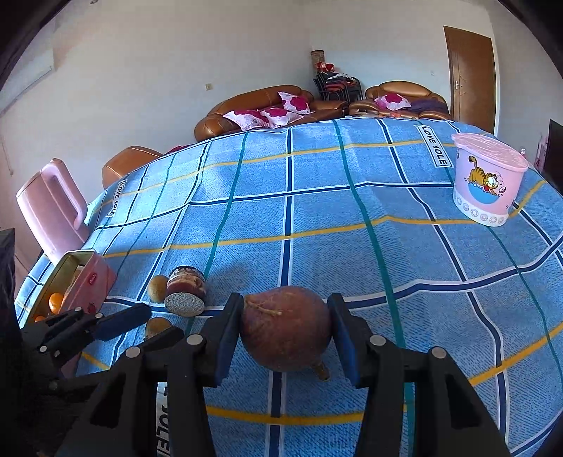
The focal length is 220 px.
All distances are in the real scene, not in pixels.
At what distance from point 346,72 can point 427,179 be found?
4.198 meters

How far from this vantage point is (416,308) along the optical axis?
0.400 ft

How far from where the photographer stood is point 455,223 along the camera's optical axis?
0.178 meters

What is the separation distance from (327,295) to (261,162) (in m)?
0.234

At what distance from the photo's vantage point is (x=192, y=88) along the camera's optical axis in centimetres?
191.2

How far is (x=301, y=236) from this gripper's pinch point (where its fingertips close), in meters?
0.089

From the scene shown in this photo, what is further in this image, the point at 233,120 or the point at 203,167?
the point at 233,120

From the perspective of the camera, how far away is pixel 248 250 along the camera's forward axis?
20.7 centimetres

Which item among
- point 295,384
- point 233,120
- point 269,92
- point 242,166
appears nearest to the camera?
point 295,384

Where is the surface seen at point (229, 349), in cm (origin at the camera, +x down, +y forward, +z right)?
(4.5, 8.0, -2.3)

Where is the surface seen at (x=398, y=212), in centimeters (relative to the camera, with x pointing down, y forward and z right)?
(-3.0, 19.8, 11.7)

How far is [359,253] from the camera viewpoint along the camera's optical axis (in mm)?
172

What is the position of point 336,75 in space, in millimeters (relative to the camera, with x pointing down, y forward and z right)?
(-2854, 2794, 897)

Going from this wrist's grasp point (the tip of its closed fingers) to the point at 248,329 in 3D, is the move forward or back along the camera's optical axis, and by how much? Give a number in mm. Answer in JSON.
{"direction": "back", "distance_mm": 36}

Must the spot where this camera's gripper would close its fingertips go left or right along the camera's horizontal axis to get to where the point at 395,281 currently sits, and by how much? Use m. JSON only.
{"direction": "right", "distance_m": 0.081}

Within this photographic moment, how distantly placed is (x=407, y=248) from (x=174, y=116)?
8.617ft

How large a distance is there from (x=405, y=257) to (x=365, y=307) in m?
0.056

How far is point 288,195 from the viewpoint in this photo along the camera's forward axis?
26.1 cm

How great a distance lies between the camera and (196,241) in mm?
231

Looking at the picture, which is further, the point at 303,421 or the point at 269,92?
the point at 269,92

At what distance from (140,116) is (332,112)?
7.940 feet

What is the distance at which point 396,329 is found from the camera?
0.387 feet

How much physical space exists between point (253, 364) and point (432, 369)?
0.357 feet

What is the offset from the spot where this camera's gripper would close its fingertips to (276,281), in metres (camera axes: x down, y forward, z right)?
(-0.005, 0.043, -0.007)

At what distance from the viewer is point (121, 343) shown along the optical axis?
14.5 cm

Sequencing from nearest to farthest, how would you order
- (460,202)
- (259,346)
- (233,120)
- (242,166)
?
(259,346)
(460,202)
(242,166)
(233,120)

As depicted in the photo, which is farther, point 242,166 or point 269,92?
point 269,92
